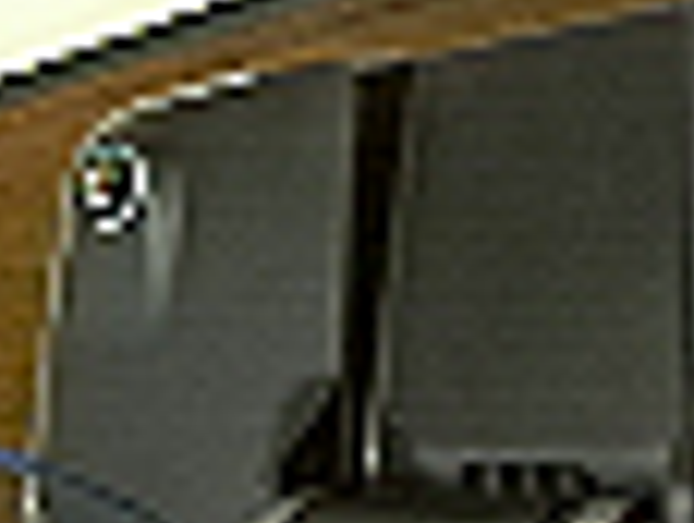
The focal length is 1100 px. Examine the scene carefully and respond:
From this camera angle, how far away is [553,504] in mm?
434

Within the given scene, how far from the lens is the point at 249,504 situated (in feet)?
1.961

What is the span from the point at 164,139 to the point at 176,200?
0.041 metres

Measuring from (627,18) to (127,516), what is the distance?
39.2 centimetres

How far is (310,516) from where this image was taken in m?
0.475

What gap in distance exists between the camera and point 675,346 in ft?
1.638

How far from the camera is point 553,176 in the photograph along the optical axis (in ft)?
1.861

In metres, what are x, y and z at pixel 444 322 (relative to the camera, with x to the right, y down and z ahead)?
(0.053, 0.032, 0.584)

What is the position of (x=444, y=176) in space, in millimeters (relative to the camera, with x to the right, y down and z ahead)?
(55, -48, 609)

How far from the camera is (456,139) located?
0.612 meters

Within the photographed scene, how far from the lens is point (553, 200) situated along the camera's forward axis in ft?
1.847

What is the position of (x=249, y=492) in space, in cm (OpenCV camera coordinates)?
(-4.9, 12.2, 59.9)

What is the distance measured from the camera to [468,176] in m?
0.601

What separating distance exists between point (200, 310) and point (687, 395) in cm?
28.9

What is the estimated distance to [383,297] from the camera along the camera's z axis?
603mm

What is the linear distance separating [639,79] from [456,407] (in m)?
0.194
